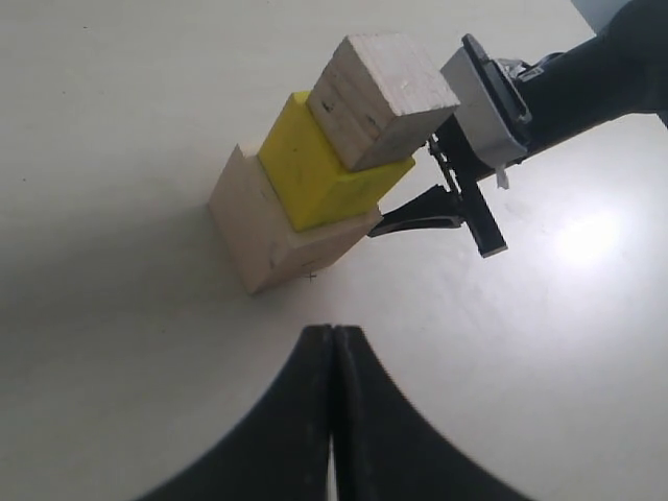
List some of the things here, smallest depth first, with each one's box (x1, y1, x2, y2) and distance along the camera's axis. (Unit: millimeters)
wooden block: [308, 33, 459, 171]; 245 mm
yellow block: [259, 92, 414, 232]; 289 mm
wooden block: [209, 146, 382, 293]; 331 mm

